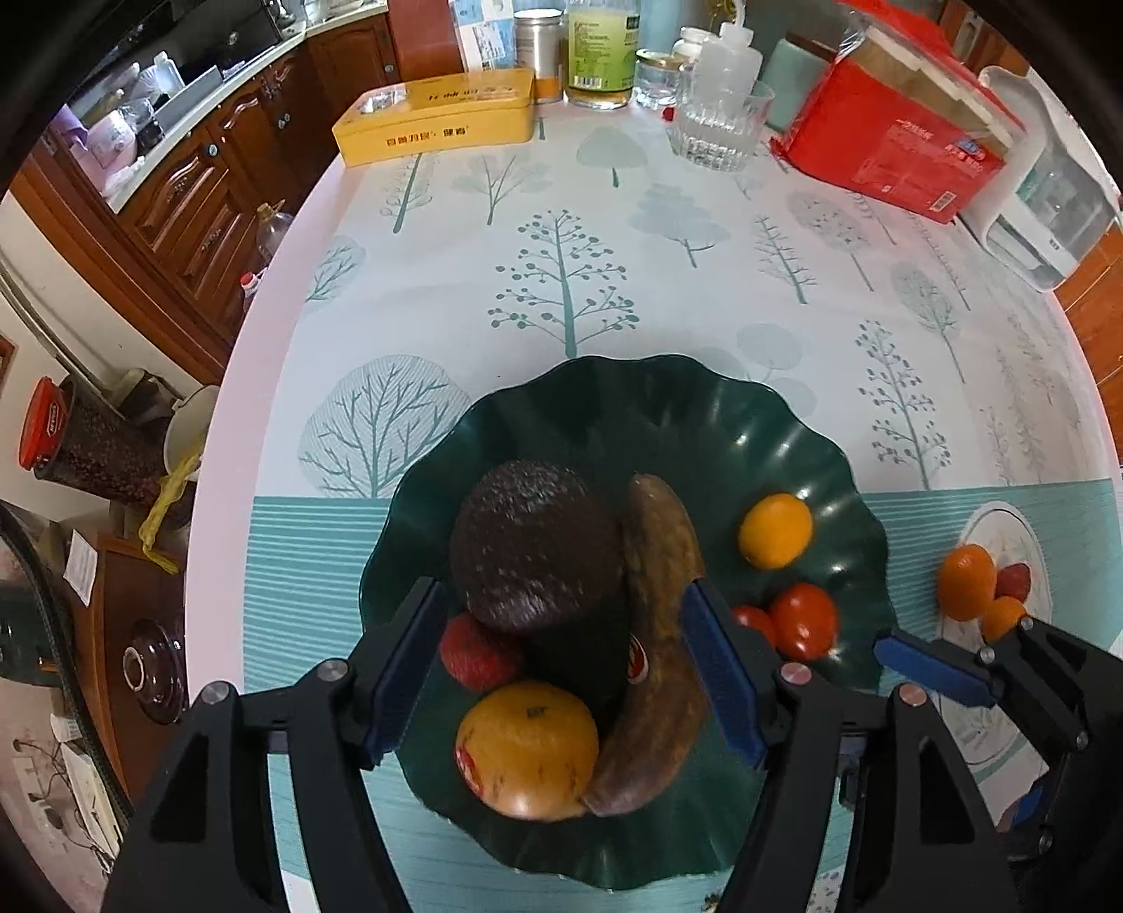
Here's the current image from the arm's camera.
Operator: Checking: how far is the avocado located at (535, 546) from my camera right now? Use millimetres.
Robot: Close to 132 millimetres.
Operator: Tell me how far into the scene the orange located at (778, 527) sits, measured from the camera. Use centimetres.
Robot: The camera is 16.3 centimetres from the orange located at (778, 527).
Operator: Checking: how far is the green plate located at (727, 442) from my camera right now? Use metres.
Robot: That's 0.195 metres.
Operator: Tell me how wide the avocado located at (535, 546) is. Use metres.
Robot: It's about 0.055 metres across.
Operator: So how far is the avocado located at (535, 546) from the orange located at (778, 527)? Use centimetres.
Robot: They're about 10.4 centimetres apart.
